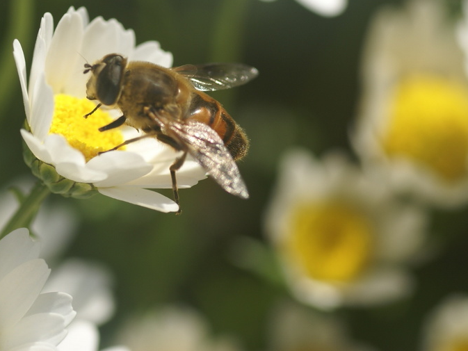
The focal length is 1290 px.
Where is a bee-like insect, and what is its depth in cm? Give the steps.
Position in the image: (176, 112)
Endpoints: (87, 64), (245, 151)
Span in the image = √((245 − 87)² + (151 − 64)²) = 180 px
Actual span ≈ 1.3 cm
Distance = focal length × actual span / span in the image = 1290 × 1.3 / 180 = 9.3 cm
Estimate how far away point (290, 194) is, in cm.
12.8
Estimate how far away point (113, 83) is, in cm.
8.9
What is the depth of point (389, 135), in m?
0.13
